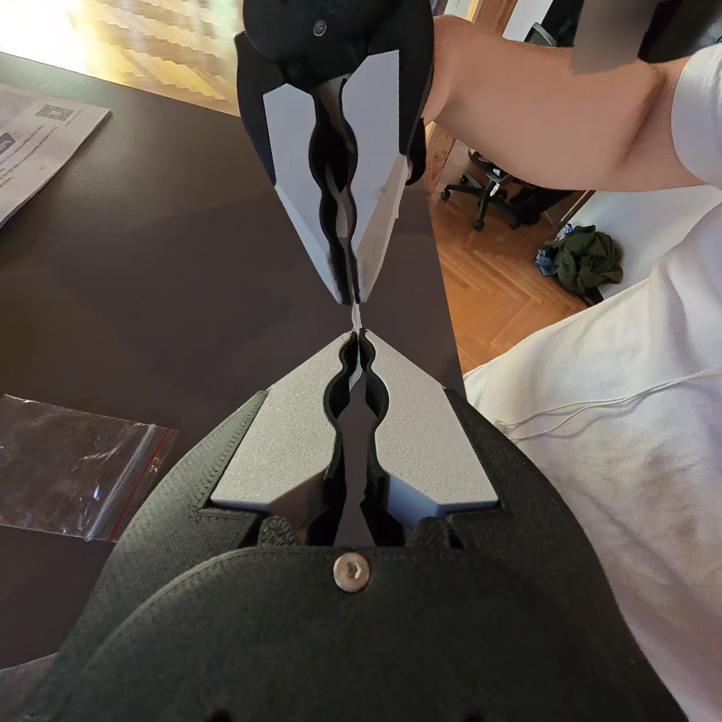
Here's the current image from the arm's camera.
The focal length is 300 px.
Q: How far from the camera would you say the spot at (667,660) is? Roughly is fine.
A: 182mm.
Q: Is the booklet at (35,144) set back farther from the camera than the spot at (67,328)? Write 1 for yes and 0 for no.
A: 1
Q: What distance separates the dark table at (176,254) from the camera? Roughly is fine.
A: 207mm.
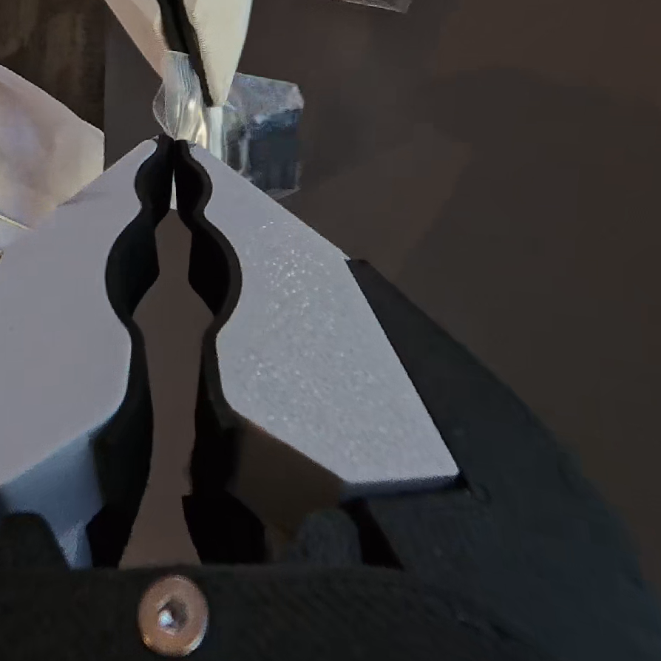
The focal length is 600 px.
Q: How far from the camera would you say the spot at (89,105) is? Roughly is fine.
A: 1667mm.
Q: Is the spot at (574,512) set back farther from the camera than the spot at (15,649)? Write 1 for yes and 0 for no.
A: 1
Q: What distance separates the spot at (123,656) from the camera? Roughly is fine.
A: 52mm.
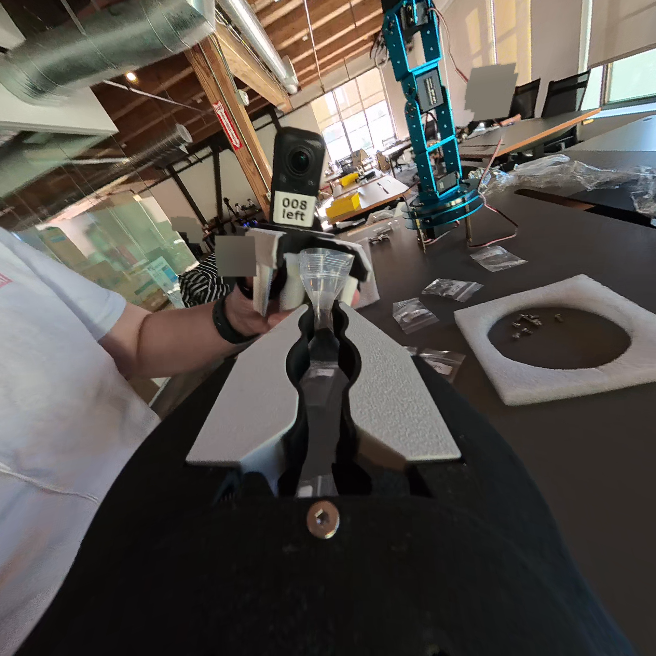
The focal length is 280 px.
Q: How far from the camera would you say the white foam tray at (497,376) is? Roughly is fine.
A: 209mm.
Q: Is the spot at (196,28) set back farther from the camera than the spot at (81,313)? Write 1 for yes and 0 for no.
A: 1
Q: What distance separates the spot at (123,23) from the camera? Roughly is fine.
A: 2054mm.
